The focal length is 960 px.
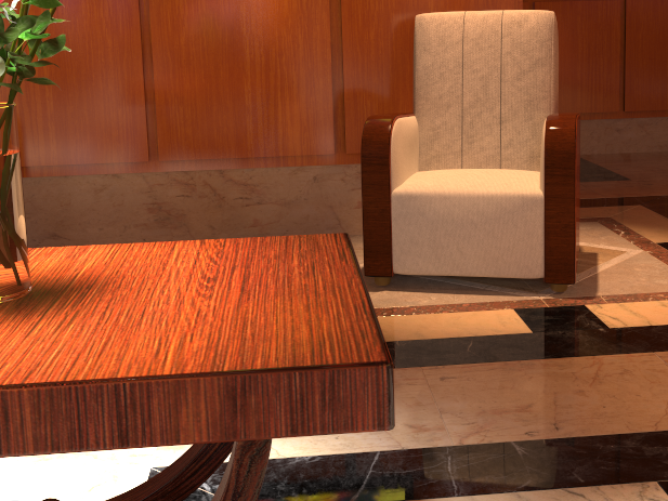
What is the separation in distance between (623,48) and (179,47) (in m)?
3.52

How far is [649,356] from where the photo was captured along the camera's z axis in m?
2.63

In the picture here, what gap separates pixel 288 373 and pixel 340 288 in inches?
13.4

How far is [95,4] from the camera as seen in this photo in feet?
13.0

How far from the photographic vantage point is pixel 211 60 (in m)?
4.04

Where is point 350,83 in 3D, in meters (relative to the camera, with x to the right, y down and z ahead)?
(0.07, -0.72, 4.09)

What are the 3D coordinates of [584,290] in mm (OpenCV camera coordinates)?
(861, 138, 3284)

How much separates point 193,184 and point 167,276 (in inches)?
105

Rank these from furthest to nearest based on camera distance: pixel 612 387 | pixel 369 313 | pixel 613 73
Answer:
pixel 613 73 → pixel 612 387 → pixel 369 313

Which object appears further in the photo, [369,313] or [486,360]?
[486,360]

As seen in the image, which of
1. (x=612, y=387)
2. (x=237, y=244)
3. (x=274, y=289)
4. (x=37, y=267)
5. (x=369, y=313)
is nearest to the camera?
(x=369, y=313)

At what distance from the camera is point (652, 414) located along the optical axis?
7.40ft

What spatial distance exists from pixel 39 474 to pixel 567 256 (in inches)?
72.2

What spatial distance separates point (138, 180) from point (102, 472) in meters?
2.24

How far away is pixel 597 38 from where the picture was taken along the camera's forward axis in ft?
20.6

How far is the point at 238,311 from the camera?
1354 millimetres

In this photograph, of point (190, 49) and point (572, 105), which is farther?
point (572, 105)

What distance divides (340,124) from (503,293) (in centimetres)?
124

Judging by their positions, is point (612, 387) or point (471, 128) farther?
point (471, 128)

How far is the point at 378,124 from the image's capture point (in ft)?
10.9

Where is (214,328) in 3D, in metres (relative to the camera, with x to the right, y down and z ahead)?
(-0.16, 0.10, 1.28)

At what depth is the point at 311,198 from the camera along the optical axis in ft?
13.9

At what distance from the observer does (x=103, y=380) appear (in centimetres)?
111
